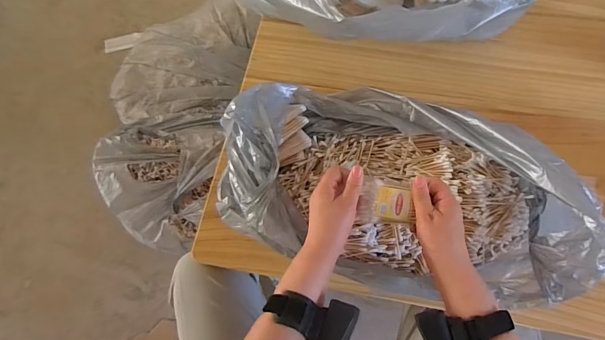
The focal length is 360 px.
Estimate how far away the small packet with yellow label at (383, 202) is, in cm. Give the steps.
Opposite edges: (357, 205), (412, 205)
Actual size ≈ 7.3 cm
Size in pixels = 412 - 357 = 55 px
Distance = focal length * actual size / size in pixels = 360 * 7.3 / 55 = 47.8 cm
